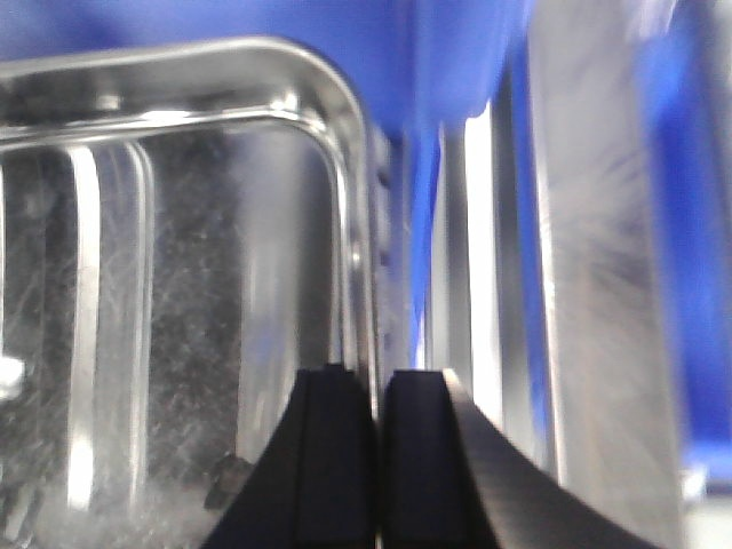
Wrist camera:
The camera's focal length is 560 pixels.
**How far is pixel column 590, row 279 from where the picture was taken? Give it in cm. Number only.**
19.6

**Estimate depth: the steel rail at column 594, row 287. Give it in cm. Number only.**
19.5

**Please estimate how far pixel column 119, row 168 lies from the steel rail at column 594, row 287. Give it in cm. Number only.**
16.4

